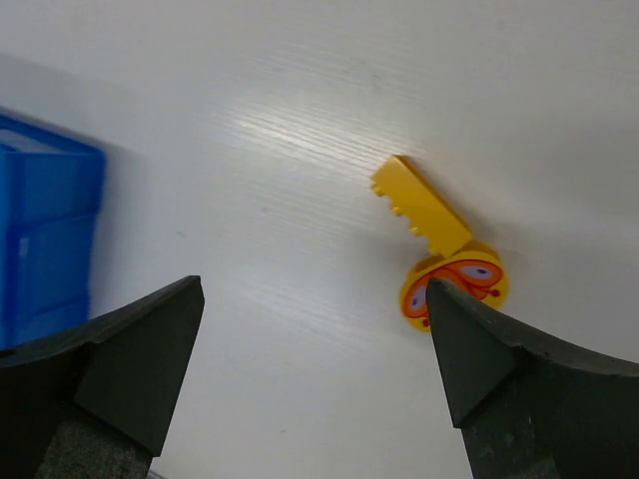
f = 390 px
**Along the viewing direction, how far away is the spot at pixel (x=327, y=289)? Report lengths in mm.**
approximately 280 millimetres

**depth of the round orange butterfly disc seen at (x=470, y=274)
Report lengths in mm.**
approximately 218 millimetres

**If you measured from the camera, would the spot at pixel (x=302, y=106) or the spot at pixel (x=566, y=137) be closer?**
the spot at pixel (x=566, y=137)

**Range to the spot at pixel (x=622, y=199)? Report lengths in mm.**
approximately 216 millimetres

**Depth to the spot at pixel (x=469, y=100), please. Report lengths in mm.**
approximately 231 millimetres

**Estimate the distance that separates the spot at pixel (x=529, y=35) and the round orange butterfly disc seen at (x=470, y=274). Report lengths in mm.**
approximately 138 millimetres

